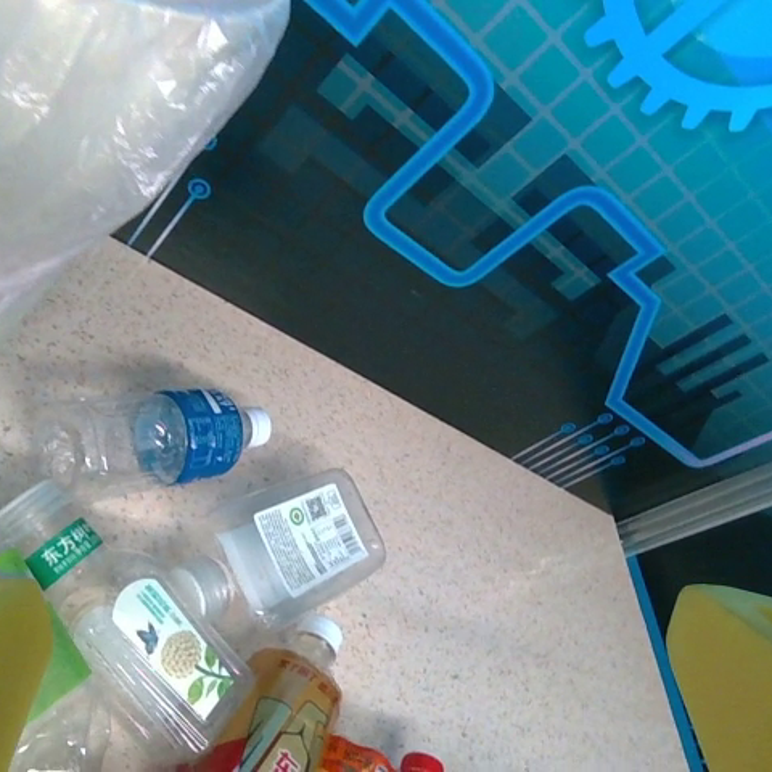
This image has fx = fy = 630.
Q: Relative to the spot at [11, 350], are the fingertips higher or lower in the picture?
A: lower
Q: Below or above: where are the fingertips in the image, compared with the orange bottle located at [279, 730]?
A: above
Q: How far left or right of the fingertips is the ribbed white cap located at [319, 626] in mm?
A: 25 millimeters left
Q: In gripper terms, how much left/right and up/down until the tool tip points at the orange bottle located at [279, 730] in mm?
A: 41 millimeters left; 243 millimeters down
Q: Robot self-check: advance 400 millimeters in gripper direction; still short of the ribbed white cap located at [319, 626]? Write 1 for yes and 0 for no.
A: 0
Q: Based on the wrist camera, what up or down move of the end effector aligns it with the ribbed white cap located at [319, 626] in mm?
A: 253 millimeters down
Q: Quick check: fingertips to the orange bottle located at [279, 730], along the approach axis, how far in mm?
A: 144 millimeters
